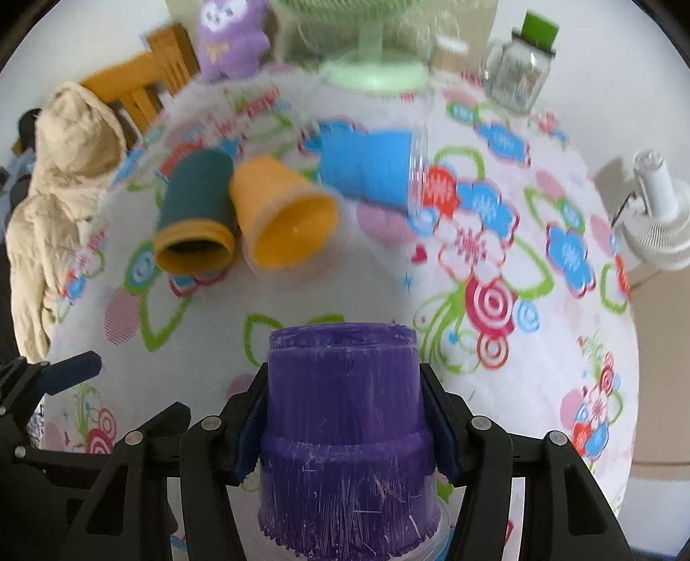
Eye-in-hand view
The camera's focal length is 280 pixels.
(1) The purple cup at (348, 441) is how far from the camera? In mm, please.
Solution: 66 millimetres
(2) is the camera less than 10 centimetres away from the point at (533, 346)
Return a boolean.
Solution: False
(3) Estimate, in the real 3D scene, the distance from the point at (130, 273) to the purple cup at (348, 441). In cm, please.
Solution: 27.1 centimetres
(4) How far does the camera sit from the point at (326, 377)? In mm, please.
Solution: 74 millimetres
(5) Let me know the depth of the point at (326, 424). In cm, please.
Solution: 6.9 centimetres
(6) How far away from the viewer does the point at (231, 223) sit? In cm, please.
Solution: 19.9 centimetres
